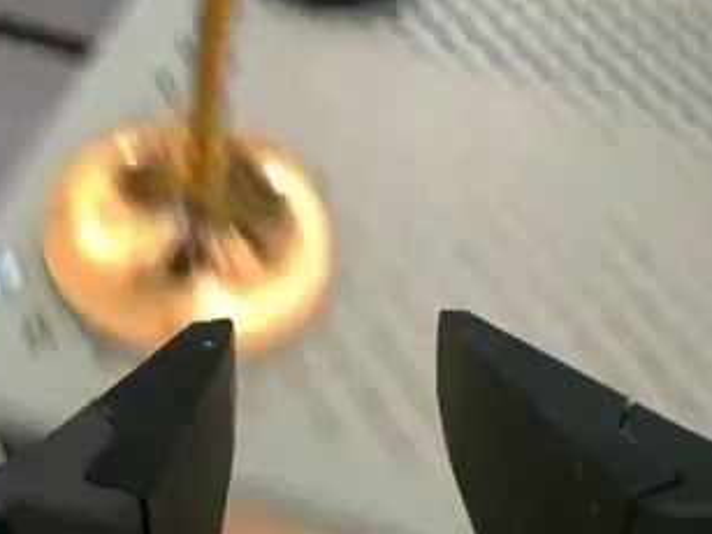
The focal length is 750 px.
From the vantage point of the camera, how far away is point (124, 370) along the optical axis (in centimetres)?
15.2

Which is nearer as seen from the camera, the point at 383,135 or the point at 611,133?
the point at 383,135

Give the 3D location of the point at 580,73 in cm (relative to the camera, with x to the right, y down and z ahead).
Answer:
(7.0, -6.1, 24.2)

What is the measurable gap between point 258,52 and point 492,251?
0.286 feet

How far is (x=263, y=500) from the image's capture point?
0.15 meters

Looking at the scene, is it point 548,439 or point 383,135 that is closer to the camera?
point 548,439

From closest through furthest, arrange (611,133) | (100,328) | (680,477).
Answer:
1. (680,477)
2. (100,328)
3. (611,133)

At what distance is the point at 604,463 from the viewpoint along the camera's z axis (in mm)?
68

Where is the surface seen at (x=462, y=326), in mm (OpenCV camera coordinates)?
(14, 8, 102)

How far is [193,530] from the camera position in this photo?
0.250 ft

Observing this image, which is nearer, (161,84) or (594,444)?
(594,444)

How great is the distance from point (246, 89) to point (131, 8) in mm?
44

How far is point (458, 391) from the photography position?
10.0 centimetres

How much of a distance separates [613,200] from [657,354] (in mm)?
46

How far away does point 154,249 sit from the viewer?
0.517 ft

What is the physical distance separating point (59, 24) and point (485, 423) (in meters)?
1.70

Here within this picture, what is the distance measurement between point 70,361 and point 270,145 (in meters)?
0.08

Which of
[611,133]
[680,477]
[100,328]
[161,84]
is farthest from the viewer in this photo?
[611,133]

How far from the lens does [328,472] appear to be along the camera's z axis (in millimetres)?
152

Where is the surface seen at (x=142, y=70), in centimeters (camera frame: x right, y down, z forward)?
(-5.8, -5.3, 19.7)

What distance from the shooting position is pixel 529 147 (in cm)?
21.8

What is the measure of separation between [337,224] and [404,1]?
0.10 m

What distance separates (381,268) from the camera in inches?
7.17
